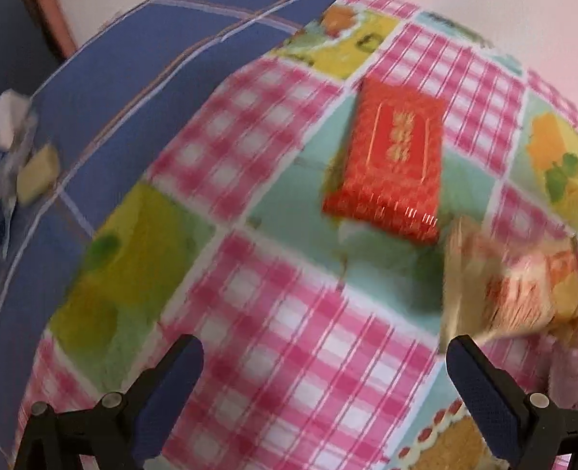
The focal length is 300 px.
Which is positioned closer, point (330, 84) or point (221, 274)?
point (221, 274)

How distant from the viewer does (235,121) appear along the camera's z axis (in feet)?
0.474

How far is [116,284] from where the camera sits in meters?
0.115

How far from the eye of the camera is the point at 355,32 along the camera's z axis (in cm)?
18.0

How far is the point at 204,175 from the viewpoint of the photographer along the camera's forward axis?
133 millimetres

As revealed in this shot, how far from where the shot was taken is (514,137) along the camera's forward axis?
0.470 feet

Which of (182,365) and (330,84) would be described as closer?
(182,365)

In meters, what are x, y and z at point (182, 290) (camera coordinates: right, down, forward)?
(-0.044, 0.022, 0.114)

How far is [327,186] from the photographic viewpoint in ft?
0.426

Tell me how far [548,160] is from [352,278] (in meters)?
0.166

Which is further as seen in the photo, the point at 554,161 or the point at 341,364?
the point at 554,161

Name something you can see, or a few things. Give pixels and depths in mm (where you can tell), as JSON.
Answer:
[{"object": "pink checked tablecloth", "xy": [276, 386], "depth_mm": 100}, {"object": "blue cloth", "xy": [131, 67], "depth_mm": 174}, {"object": "red box", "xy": [387, 163]}, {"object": "orange-yellow packet", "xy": [517, 284]}]

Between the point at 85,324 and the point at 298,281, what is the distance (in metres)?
0.101

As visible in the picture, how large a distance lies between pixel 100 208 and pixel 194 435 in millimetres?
114

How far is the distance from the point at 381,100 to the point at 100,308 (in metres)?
0.175

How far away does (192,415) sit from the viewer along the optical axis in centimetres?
9.5

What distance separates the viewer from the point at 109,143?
145mm

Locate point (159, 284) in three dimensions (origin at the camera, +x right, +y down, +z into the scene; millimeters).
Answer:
(-55, 20, 115)
